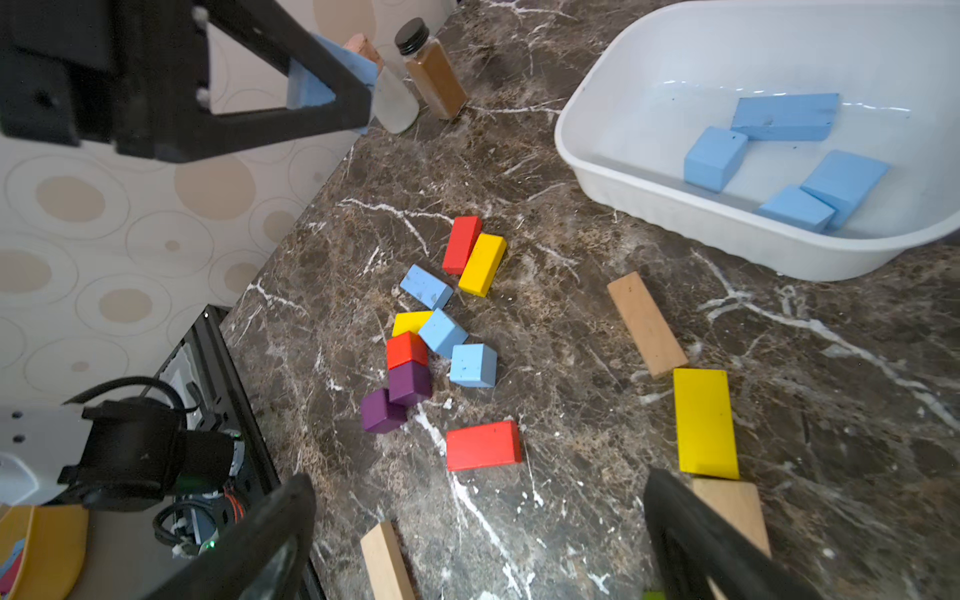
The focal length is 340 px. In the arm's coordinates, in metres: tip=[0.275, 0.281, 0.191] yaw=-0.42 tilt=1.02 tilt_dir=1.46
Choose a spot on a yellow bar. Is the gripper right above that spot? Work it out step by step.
Yellow bar: pixel (704, 420)
Where the gripper would land: (591, 490)
Error right in the picture ≈ 0.077 m
Error up in the picture ≈ 0.036 m
Picture right, in the arm's axes = (cos(yaw), sin(yaw)) = (cos(-0.42), sin(-0.42)) = (0.913, -0.408)
Picture up, in the arm's axes = (-sin(yaw), cos(yaw)) = (0.408, 0.913)
Move = error right × picture right + error up × picture up = 0.077 × (0.913, -0.408) + 0.036 × (0.408, 0.913) = (0.085, 0.001) m
Target = tip + move = (0.275, 0.281) + (0.085, 0.001) = (0.360, 0.282) m
Distance to move = √(0.085² + 0.001²) = 0.085 m
Lined up (within 0.02 m)? 0.085 ≥ 0.02, so no
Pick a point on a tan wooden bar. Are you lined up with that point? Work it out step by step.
Tan wooden bar: pixel (647, 324)
Where the gripper would land: (591, 490)
Error right in the picture ≈ 0.058 m
Error up in the picture ≈ 0.101 m
Picture right, in the arm's axes = (cos(yaw), sin(yaw)) = (cos(-0.42), sin(-0.42)) = (0.913, -0.408)
Picture up, in the arm's axes = (-sin(yaw), cos(yaw)) = (0.408, 0.913)
Move = error right × picture right + error up × picture up = 0.058 × (0.913, -0.408) + 0.101 × (0.408, 0.913) = (0.094, 0.069) m
Target = tip + move = (0.275, 0.281) + (0.094, 0.069) = (0.369, 0.350) m
Distance to move = √(0.094² + 0.069²) = 0.117 m
Lined up (within 0.02 m)? 0.117 ≥ 0.02, so no
